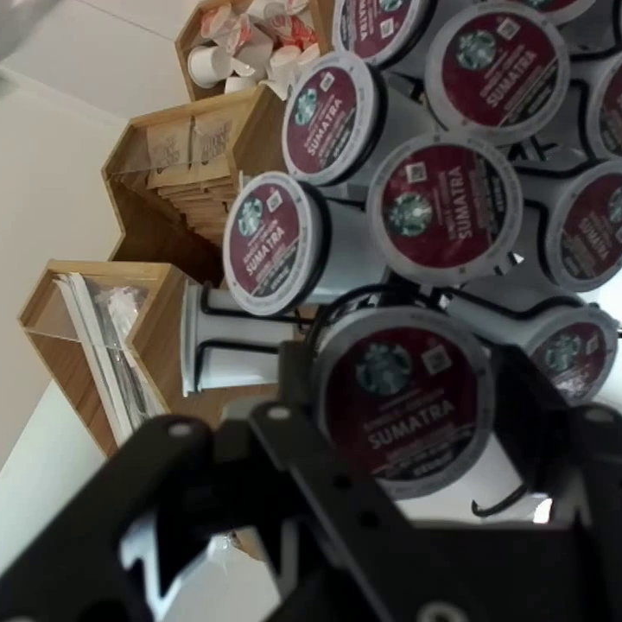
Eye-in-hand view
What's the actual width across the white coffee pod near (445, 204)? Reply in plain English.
About 49 millimeters, judging by the image.
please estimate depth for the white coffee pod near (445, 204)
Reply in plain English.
Looks like 203 millimeters.
